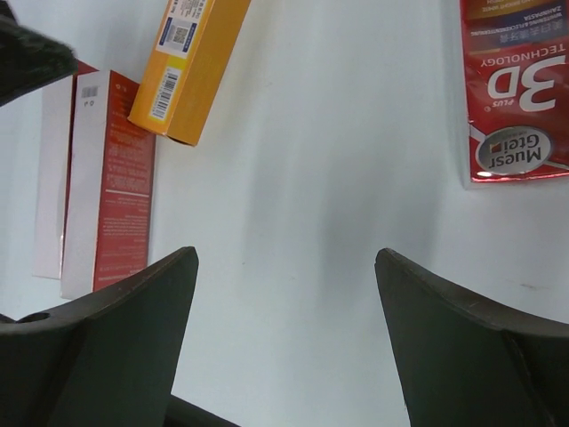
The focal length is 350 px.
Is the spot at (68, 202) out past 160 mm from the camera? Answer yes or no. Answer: yes
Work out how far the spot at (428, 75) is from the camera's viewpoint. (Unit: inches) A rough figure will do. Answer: 10
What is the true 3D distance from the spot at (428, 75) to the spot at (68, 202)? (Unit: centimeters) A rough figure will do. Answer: 31
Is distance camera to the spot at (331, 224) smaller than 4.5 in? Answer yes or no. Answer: no
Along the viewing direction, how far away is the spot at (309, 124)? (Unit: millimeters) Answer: 276
